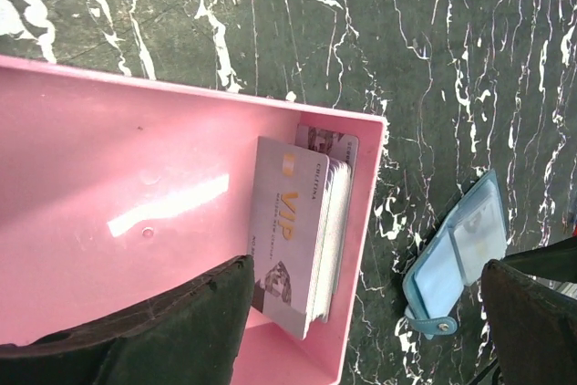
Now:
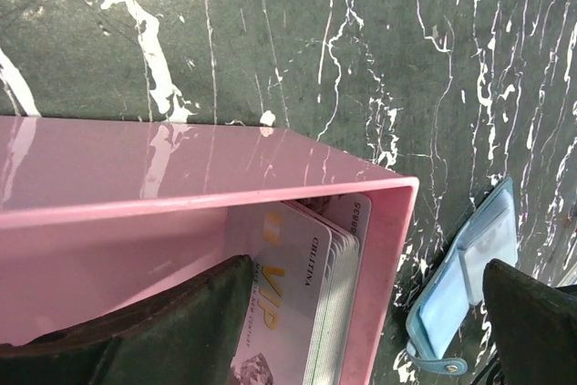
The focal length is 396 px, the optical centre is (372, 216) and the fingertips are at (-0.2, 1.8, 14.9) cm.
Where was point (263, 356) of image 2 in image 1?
[282, 262]
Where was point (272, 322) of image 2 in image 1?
[288, 234]
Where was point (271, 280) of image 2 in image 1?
[288, 203]
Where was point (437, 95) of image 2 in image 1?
[421, 92]
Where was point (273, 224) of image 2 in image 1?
[289, 161]
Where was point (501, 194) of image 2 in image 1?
[486, 183]
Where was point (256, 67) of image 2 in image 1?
[284, 60]
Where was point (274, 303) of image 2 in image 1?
[290, 219]
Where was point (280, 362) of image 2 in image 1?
[295, 263]
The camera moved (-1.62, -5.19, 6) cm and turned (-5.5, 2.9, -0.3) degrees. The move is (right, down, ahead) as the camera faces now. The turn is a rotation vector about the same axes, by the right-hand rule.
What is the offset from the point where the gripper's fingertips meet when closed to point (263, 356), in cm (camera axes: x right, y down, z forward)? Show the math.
Same point in image 1: (282, 262)
Lens distortion: small
Without the rotation = (282, 262) rotated by (5.5, -2.9, 0.3) degrees = (261, 224)
Disparity in y = 224 - 356 = -132 px
Pixels from centre = 224 - 216 = 8 px
Depth = (focal length * move down - pixels from centre * move ahead) / disparity = (396 * (-5.19) - 8 * 6) / (-132) = (-2055.24 - 48) / (-132) = -2103.24 / (-132) = 15.9 cm
Right of the camera = (x - centre x) * depth / focal length = (263 - 372) * 15.9 / 396 = -4.4 cm
Down from the camera = (y - centre y) * depth / focal length = (356 - 216) * 15.9 / 396 = 5.6 cm
From the fingertips = (right, down, depth) - fingertips = (-4.4, 5.6, 15.9) - (-0.2, 1.8, 14.9) = (-4.2, 3.8, 1.0) cm
Is that point where the fingertips would close? no
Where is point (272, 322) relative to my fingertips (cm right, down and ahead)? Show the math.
Same point in image 1: (288, 234)
Lens distortion: small
Without the rotation = (288, 234) rotated by (5.5, -2.9, 0.3) degrees = (267, 195)
Disparity in y = 195 - 322 = -127 px
Pixels from centre = 195 - 216 = -21 px
Depth = (focal length * move down - pixels from centre * move ahead) / disparity = (396 * (-5.19) - (-21) * 6) / (-127) = (-2055.24 - (-126)) / (-127) = -1929.24 / (-127) = 15.2 cm
Right of the camera = (x - centre x) * depth / focal length = (272 - 372) * 15.2 / 396 = -3.8 cm
Down from the camera = (y - centre y) * depth / focal length = (322 - 216) * 15.2 / 396 = 4.1 cm
From the fingertips = (right, down, depth) - fingertips = (-3.8, 4.1, 15.2) - (-0.2, 1.8, 14.9) = (-3.6, 2.3, 0.3) cm
Is that point where the fingertips would close? maybe
